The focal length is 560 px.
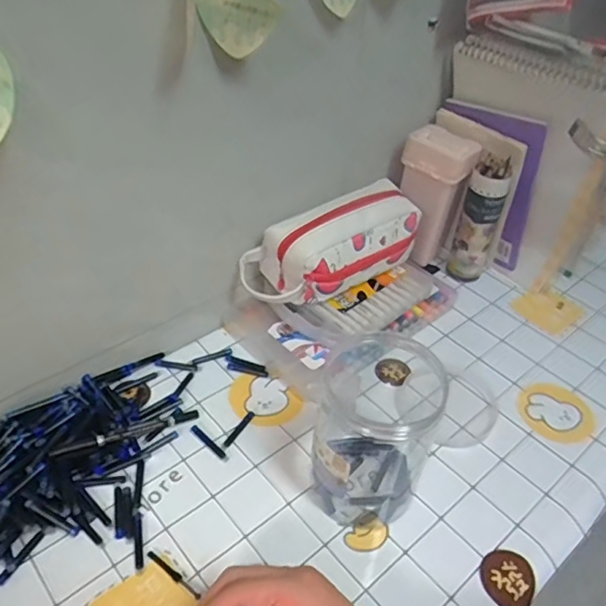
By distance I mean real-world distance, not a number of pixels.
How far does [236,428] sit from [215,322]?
0.492 ft

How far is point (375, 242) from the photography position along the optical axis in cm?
64.3

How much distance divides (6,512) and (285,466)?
0.796 ft

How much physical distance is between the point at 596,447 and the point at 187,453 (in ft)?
1.40

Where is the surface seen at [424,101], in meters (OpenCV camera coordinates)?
(0.156, -0.259, 0.723)

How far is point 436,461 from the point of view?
0.56m

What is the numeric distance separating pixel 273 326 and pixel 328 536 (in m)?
0.24

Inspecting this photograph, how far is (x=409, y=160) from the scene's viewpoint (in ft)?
2.35

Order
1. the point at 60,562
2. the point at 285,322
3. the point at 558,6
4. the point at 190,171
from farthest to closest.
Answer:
1. the point at 558,6
2. the point at 285,322
3. the point at 190,171
4. the point at 60,562

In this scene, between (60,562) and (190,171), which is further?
(190,171)

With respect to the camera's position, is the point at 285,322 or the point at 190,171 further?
the point at 285,322

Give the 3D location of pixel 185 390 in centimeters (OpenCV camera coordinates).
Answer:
(-12.7, 9.4, 60.4)

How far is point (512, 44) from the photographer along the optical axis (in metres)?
0.65

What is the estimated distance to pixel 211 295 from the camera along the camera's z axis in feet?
2.15

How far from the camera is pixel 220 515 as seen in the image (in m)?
0.50

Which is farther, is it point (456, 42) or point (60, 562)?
point (456, 42)

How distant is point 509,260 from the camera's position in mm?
789

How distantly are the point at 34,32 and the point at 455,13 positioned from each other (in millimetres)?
465

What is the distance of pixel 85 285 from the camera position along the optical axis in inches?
22.55

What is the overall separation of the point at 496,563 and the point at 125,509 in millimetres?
327

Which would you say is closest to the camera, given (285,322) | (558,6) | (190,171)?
(190,171)

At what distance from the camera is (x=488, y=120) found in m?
0.71

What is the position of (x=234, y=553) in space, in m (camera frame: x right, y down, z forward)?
(-0.058, 0.213, 0.477)
